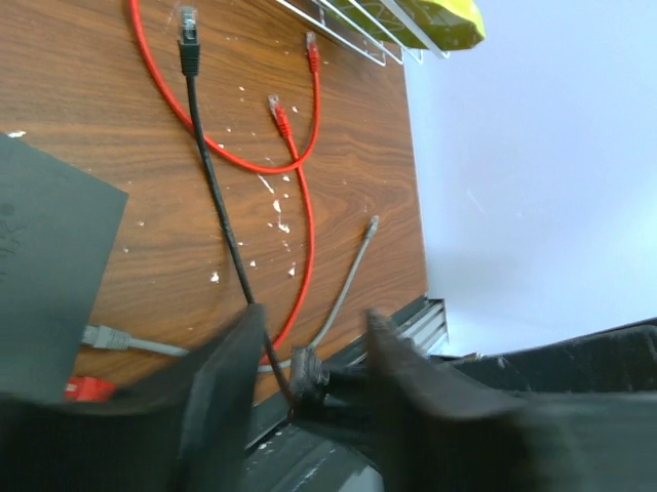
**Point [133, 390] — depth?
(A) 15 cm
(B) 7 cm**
B

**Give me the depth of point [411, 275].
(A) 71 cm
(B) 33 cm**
A

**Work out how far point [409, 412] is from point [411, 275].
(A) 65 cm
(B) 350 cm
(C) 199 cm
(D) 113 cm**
A

